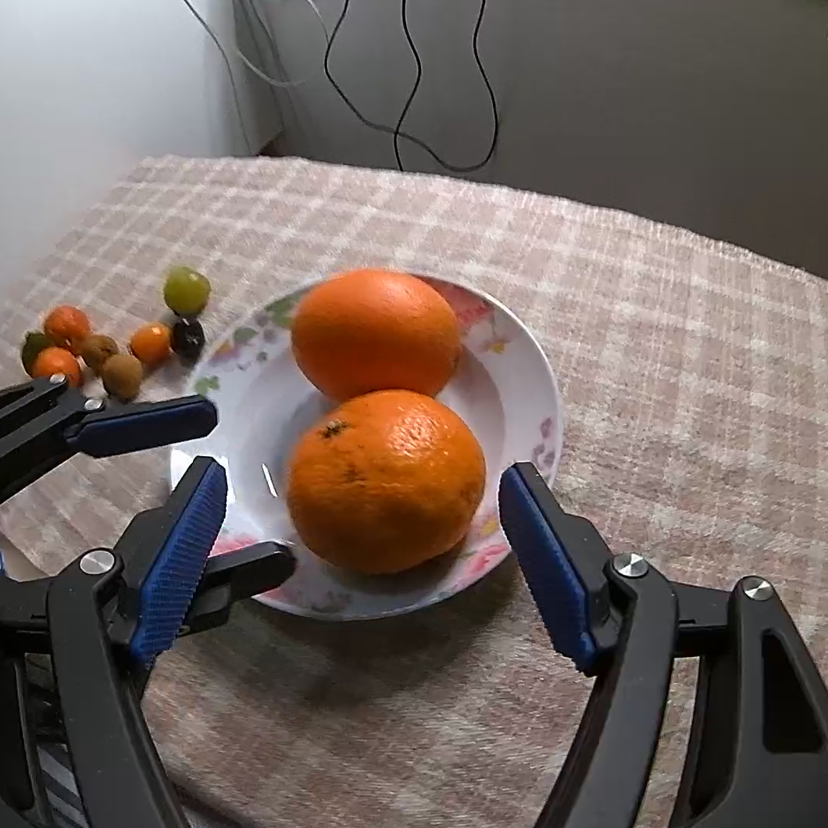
**With a depth crop keeping only points farther than some threshold, which of the large orange near (387, 479) or the kiwi near (123, 369) could be kept while the other is removed?**
the kiwi

**Sorting objects by depth in ascending order, with depth measured from the camera, which comes first, the green fruit near (188, 288) or the large orange near (387, 479)?**
the large orange

**Seen from behind a backlit sign showing this photo, does the kiwi near (123, 369) appear to the right or left of the large orange near (387, 479)?**
right

**Which way, left or right, should the green fruit near (188, 288) be pushed, as seen from the camera, to bring it to the middle of the picture?**
right

**In 'from the camera, the kiwi near (123, 369) is on the ___ of the large orange near (387, 479)', which option is correct, right or left?**
left

**Turn this picture through a full turn: is the green fruit near (188, 288) then on the left or right of it?**
left

